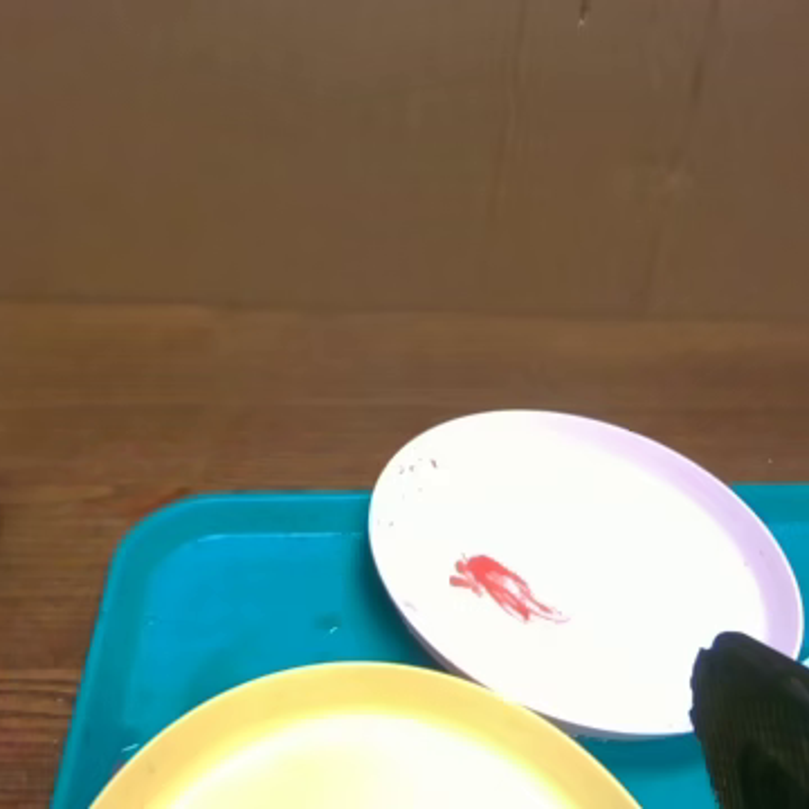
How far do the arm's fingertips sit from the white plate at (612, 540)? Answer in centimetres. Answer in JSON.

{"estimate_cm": 29.1}

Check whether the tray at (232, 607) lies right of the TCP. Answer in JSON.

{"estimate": false}

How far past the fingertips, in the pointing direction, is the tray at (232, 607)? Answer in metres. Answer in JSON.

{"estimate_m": 0.175}

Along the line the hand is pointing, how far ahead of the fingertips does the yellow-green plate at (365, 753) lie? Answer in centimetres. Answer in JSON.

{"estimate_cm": 10.5}

